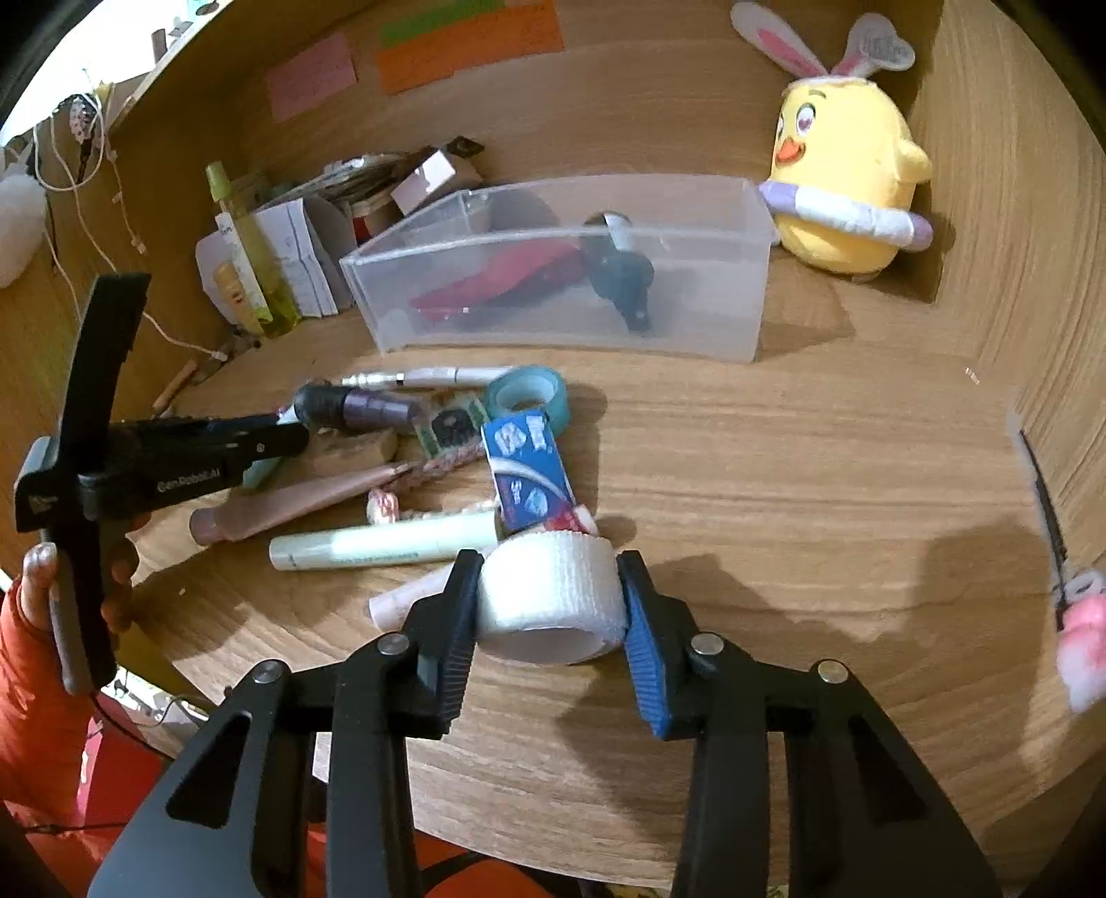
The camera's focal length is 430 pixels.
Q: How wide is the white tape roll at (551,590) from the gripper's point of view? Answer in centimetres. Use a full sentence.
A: The real-world width of the white tape roll at (551,590) is close to 3.4 centimetres.
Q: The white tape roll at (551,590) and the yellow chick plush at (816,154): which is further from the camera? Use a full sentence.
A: Between the white tape roll at (551,590) and the yellow chick plush at (816,154), the one lying at greater depth is the yellow chick plush.
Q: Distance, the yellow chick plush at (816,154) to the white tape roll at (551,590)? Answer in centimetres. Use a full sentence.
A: The Euclidean distance from the yellow chick plush at (816,154) to the white tape roll at (551,590) measures 32.8 centimetres.
